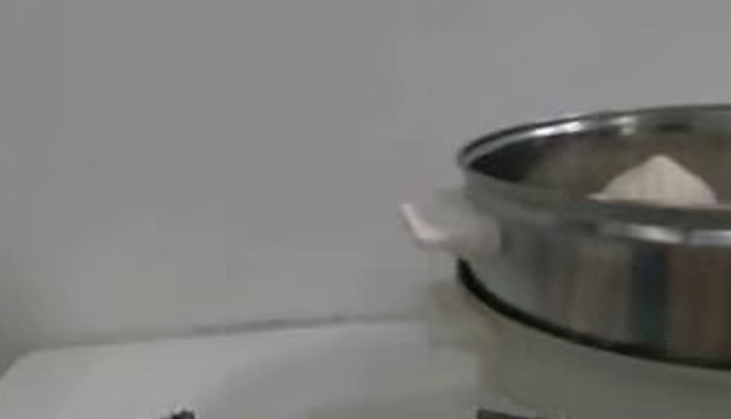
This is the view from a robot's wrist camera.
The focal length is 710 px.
Depth of the spot at column 347, row 102 from the viewer, in centimetres? Round it. Reply in plain English.

I'd estimate 70 centimeters.

What's the camera-distance offset of the spot at column 250, row 258 beyond the spot at column 476, row 308, in centimetres? Round it. Reply in plain English.

The spot at column 250, row 258 sits 33 centimeters further back.

Compute the depth of the spot at column 347, row 5 in camera coordinates. (in centimetres) Round it. Reply in plain English.

Depth: 68 centimeters.

Check which of the spot at column 691, row 76 and the spot at column 727, row 400 is farther from the camera. Reply in plain English.

I think the spot at column 691, row 76.

Let me know the depth of the spot at column 495, row 252. (in centimetres) Round it. Reply in plain English.

Somewhere near 38 centimeters.

Kindly provide the distance between the spot at column 495, row 252 and the spot at column 476, row 308. (in centimetres) Round it. Reply in plain English.

Around 4 centimeters, point to point.

What distance is there between the spot at column 347, row 102 and the spot at column 727, row 400, in centimetres? Round it. Reply in plain English.

The distance is about 46 centimeters.

